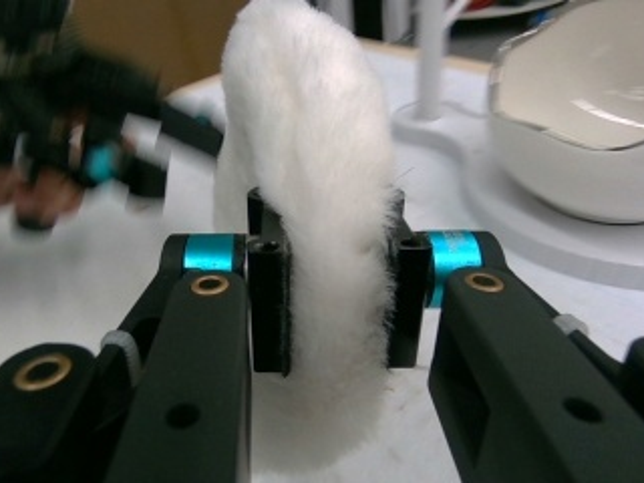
Looking at this photo, is the point at <357, 155> farther from the camera than the point at <532, 314>? Answer yes or no. yes
Looking at this photo, is the point at <240, 341> farther from the camera than the point at <206, 25>? Answer yes or no. no
Looking at this photo, is the point at <423, 371> farther from the camera than the point at <461, 314>? Answer yes or no. yes
The point at <453, 343> — depth? 7.6 cm
